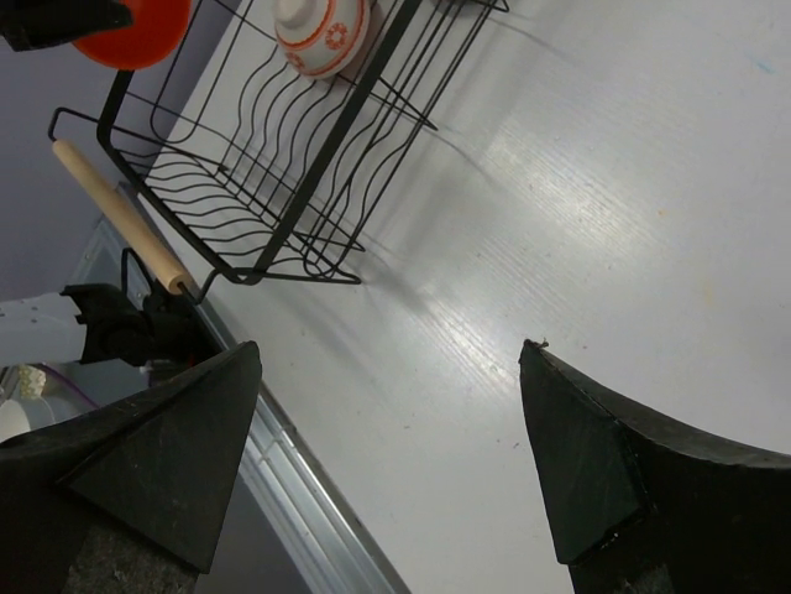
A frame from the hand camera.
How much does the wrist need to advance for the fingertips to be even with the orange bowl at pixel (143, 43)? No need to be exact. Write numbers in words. Three hundred thirty-one millimetres.
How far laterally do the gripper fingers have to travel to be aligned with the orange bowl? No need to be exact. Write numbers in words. Left two hundred fourteen millimetres.
